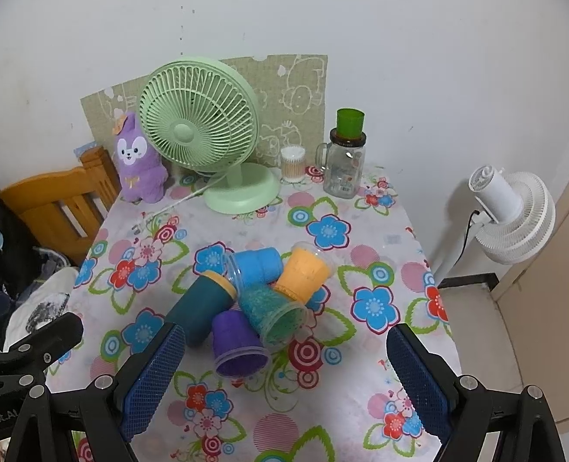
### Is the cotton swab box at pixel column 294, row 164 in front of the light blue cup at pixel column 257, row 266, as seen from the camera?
Nope.

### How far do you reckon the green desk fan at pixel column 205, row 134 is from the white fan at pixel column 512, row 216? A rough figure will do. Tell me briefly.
~753 mm

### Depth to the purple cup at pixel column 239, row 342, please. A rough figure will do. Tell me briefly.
298 mm, roughly.

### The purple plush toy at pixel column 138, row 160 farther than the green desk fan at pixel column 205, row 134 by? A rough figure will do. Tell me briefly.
Depth difference is 156 mm.

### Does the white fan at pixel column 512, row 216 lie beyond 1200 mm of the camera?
Nope.

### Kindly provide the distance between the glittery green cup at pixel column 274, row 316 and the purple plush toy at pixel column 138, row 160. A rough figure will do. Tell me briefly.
roughly 469 mm

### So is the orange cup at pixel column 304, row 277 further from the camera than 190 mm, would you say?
Yep.

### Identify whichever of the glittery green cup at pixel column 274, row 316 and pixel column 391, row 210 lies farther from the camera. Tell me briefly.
pixel column 391, row 210

